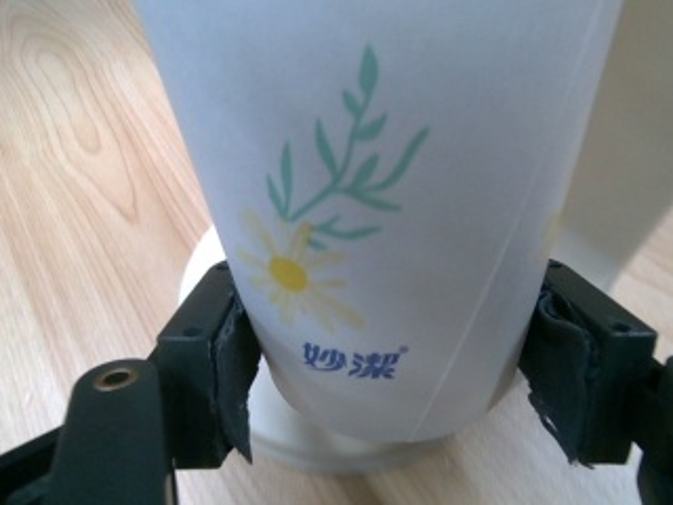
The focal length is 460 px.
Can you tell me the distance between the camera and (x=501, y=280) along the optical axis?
61mm

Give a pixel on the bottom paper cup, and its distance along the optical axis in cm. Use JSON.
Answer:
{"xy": [379, 198], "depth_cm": 5.0}

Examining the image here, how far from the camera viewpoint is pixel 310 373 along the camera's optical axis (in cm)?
7.4

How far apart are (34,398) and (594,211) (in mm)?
167

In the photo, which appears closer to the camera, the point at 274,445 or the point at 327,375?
the point at 327,375

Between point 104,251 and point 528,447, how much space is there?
15.2cm

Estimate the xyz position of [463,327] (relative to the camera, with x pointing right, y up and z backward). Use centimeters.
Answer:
(1.8, -1.1, -6.5)

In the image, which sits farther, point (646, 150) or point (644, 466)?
point (646, 150)

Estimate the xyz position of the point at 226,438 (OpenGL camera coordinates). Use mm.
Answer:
(-18, -30, -75)

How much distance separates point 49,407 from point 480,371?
124 mm

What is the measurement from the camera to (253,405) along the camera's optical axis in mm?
109

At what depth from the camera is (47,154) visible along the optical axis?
0.658ft

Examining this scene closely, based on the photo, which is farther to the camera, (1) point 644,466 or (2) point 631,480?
(2) point 631,480

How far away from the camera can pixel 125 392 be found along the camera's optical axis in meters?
0.06

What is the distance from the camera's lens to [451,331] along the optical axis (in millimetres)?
65

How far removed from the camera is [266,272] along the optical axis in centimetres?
6.3

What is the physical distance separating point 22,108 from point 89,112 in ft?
0.12

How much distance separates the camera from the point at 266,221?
56 mm
